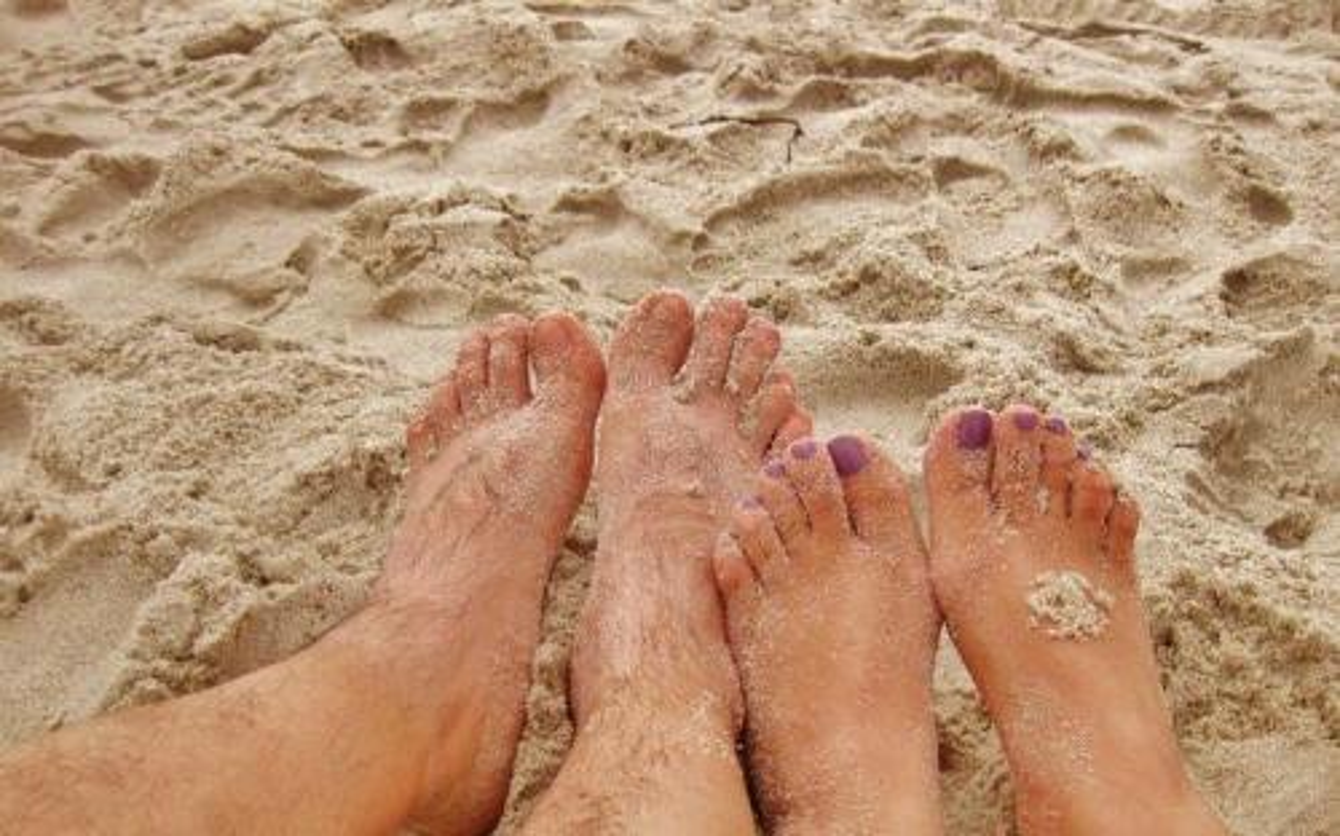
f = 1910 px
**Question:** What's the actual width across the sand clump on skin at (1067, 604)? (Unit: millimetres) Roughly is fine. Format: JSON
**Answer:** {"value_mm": 38}

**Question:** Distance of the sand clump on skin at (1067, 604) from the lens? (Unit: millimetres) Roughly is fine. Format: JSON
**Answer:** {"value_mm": 890}

